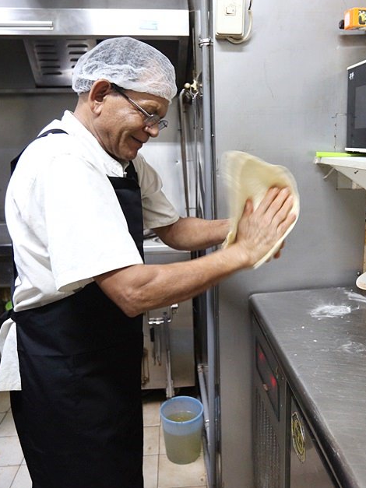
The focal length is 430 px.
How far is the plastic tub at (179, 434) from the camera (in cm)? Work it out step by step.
Endpoints: (181, 396), (181, 464)
Physical span ≈ 29.5 cm
Span in the image = 464 - 396 = 68 px
Distance from the camera = focal length * physical span / span in the image = 430 * 29.5 / 68 = 186.5 cm
